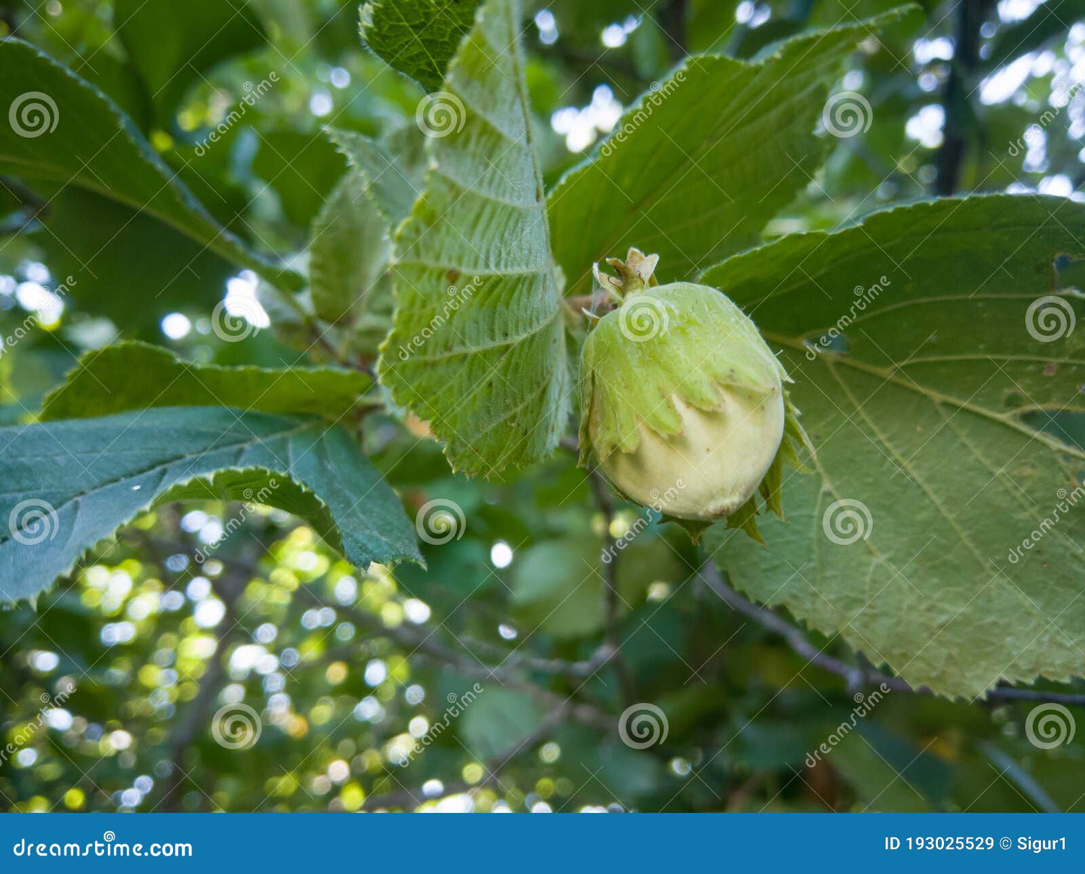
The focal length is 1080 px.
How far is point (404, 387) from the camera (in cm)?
9.5
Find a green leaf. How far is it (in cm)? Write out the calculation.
Location: (702, 159)
Edges: (562, 263), (898, 15)
Size in the image = sqrt((898 - 562)**2 + (263 - 15)**2) = 418 px
True size ~ 4.8 cm
Depth = focal length * true size / size in the image = 1080 * 4.8 / 418 = 12.4 cm
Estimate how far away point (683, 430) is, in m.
0.099
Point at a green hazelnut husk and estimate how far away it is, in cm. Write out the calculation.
Location: (686, 401)
Edges: (610, 262), (759, 537)
Size in the image = sqrt((759 - 610)**2 + (537 - 262)**2) = 313 px
True size ~ 2.9 cm
Depth = focal length * true size / size in the image = 1080 * 2.9 / 313 = 10.0 cm
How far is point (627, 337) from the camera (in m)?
0.102
